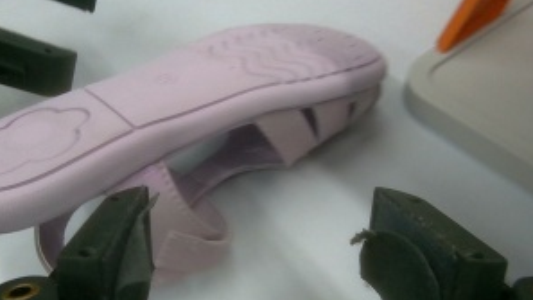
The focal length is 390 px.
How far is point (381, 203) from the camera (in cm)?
9.4
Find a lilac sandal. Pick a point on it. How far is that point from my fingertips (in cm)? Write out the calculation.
Where the fingertips would meet: at (254, 209), depth ≈ 11.2 cm
Lilac sandal: at (270, 83), depth ≈ 13.8 cm
Ahead = object depth - fingertip depth = 13.8 - 11.2 = 2.6 cm
Right of the fingertips ≈ 0.8 cm
Down from the fingertips ≈ -4.3 cm
Total distance = √(ahead² + right² + down²) = √(2.6² + 0.8² + (-4.3)²) = 5.1 cm
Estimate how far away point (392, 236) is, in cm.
8.8
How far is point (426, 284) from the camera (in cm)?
7.6
